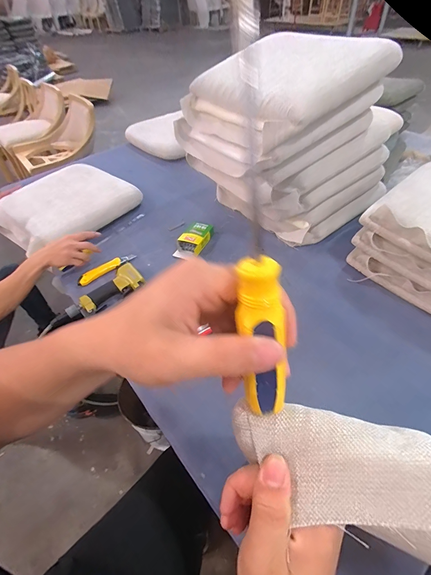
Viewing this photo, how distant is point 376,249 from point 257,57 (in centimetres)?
64.7

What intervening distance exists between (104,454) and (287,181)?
131.5 centimetres

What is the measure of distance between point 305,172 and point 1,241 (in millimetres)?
1233

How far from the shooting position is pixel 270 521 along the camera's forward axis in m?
0.184

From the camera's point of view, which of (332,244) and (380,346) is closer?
(380,346)

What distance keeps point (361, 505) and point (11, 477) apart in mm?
1622

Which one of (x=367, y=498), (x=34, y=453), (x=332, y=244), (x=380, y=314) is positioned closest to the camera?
(x=367, y=498)

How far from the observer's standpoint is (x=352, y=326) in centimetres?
71.7

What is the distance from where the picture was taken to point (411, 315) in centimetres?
73.7

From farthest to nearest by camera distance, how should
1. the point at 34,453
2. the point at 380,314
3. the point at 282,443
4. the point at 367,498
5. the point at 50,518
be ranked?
the point at 34,453 > the point at 50,518 > the point at 380,314 > the point at 282,443 > the point at 367,498

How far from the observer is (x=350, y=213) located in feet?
3.136

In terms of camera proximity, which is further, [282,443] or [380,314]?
[380,314]

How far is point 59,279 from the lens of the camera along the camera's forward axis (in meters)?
0.905

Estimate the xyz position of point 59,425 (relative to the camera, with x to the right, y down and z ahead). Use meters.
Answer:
(-0.733, 0.648, 1.369)

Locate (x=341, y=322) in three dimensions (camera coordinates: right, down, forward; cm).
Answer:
(31.4, 8.6, 72.4)

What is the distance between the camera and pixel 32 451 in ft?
4.331

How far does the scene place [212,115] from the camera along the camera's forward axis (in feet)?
2.827

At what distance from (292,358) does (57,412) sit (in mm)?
521

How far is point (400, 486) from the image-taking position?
16.5 centimetres

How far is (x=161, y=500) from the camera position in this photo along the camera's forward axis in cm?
61.1

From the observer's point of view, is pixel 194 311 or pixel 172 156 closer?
pixel 194 311

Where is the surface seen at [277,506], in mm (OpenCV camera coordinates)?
(39, 139, 185)

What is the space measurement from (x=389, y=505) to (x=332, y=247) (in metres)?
0.839
